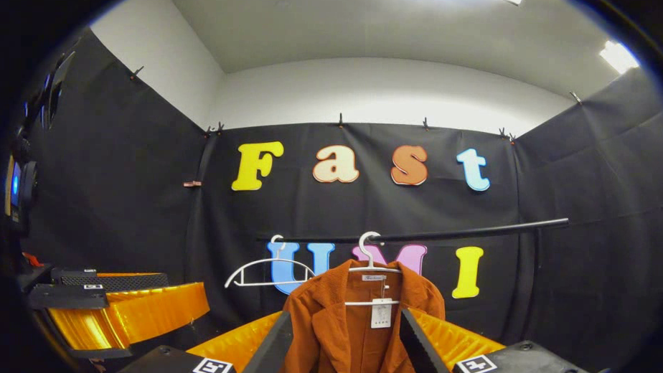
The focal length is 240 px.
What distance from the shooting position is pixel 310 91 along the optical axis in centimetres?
178.1

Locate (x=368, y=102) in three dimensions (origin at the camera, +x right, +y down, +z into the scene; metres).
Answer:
(0.281, -0.762, 1.687)

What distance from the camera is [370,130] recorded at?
1.242 m

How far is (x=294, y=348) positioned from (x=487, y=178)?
1.278m

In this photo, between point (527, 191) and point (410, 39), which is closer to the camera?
point (527, 191)

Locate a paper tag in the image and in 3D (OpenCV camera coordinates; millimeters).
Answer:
(380, 313), at (116, 347, 465)

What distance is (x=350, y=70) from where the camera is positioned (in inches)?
73.62

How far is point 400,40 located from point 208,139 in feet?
6.357

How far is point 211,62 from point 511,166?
2.752 meters

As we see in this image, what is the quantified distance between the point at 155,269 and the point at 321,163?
105.0 cm

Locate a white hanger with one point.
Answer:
[367, 254]

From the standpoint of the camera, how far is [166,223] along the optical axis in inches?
36.13

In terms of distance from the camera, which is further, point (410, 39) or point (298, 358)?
point (410, 39)

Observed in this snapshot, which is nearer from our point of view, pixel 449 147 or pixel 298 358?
pixel 298 358

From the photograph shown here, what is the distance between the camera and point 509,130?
47.90 inches

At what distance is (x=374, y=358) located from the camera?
1.401ft

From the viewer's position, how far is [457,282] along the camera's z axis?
0.878 meters

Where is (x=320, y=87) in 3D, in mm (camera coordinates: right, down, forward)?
(-104, -968, 1795)

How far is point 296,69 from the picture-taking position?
192.6cm

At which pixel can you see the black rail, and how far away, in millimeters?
(457, 234), 381 millimeters
